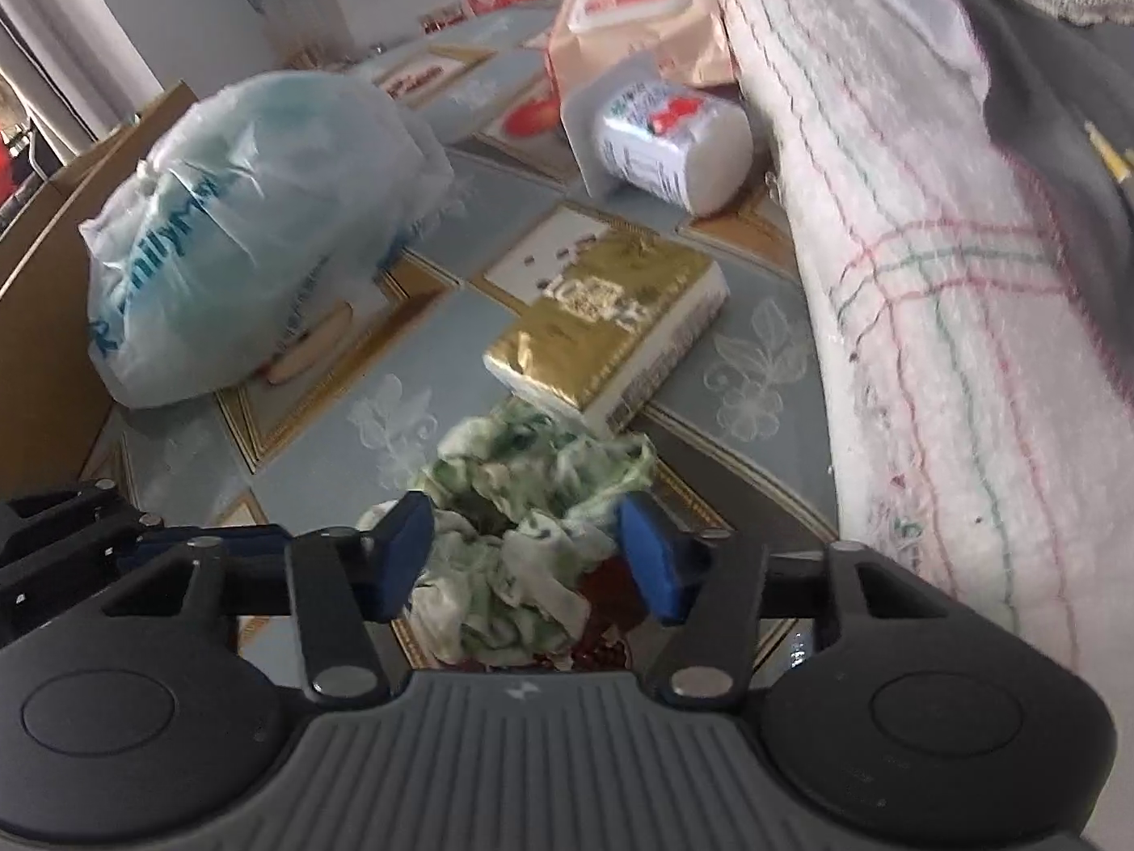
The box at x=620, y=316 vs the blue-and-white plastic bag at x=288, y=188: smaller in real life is the box.
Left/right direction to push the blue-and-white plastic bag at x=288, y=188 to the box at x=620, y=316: right.
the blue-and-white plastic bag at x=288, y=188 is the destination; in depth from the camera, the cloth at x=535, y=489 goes farther
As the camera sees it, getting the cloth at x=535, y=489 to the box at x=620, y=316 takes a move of 3 centimeters right, 5 centimeters up and 5 centimeters forward.
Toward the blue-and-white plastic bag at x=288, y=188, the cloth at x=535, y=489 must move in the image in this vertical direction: up.
